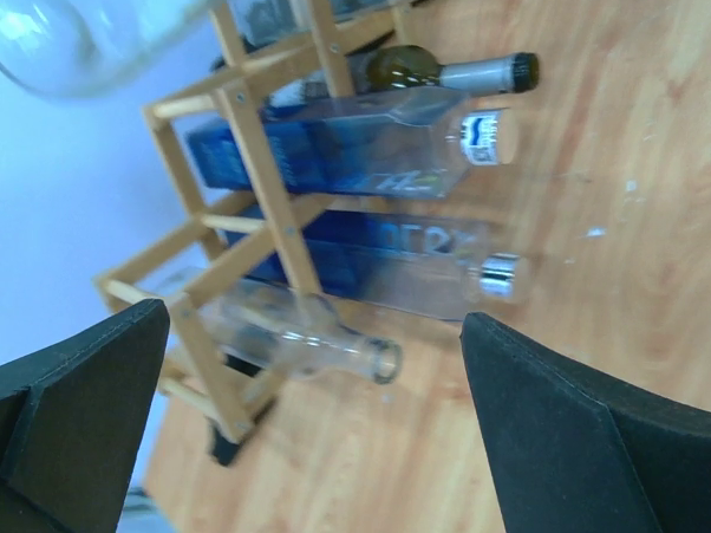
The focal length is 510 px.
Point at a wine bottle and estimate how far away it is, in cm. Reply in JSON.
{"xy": [389, 143], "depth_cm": 33.2}
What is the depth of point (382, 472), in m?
0.47
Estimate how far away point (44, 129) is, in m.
0.57
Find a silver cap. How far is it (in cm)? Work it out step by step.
Location: (503, 279)
Endpoints: (479, 274), (527, 280)
Apparent size = √((527 − 479)² + (280 − 274)²) = 48 px
True size ≈ 3.4 cm
Depth = focal length × true size ÷ apparent size = 510 × 3.4 ÷ 48 = 36.1 cm
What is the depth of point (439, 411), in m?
0.44
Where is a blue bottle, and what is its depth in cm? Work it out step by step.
Location: (412, 264)
Endpoints: (411, 311), (419, 216)
Apparent size = √((419 − 411)² + (311 − 216)²) = 95 px
True size ≈ 7.5 cm
Depth = focal length × true size ÷ apparent size = 510 × 7.5 ÷ 95 = 40.3 cm
